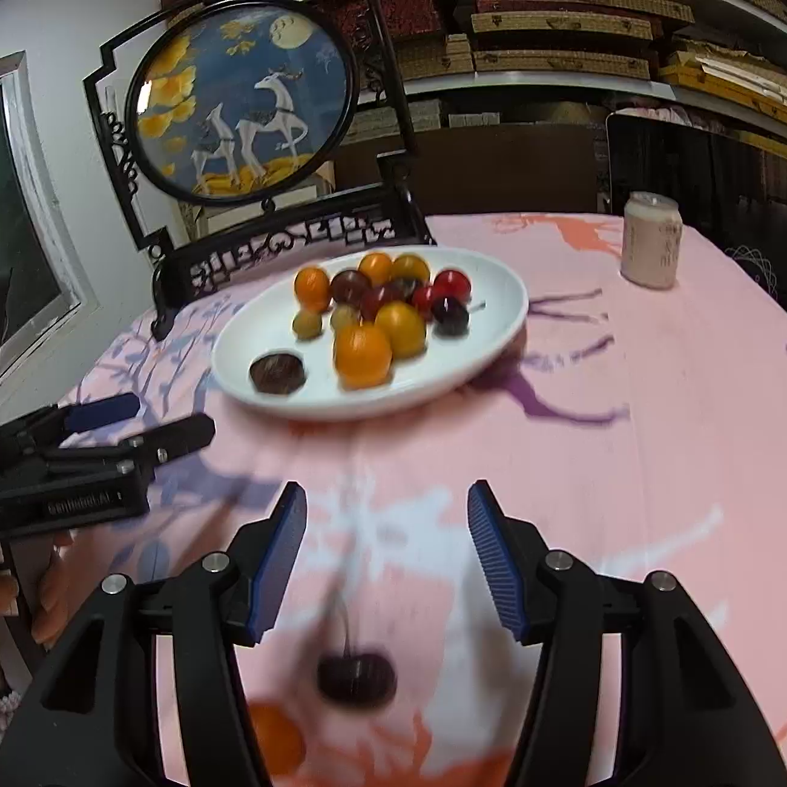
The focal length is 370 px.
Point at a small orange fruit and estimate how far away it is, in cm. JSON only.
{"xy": [362, 348], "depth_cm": 22.7}
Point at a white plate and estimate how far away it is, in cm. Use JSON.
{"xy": [258, 329], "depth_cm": 33.3}
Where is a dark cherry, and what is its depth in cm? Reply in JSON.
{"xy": [359, 681], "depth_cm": 10.8}
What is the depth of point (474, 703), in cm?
10.5
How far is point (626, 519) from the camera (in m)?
0.146
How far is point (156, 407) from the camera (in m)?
0.301
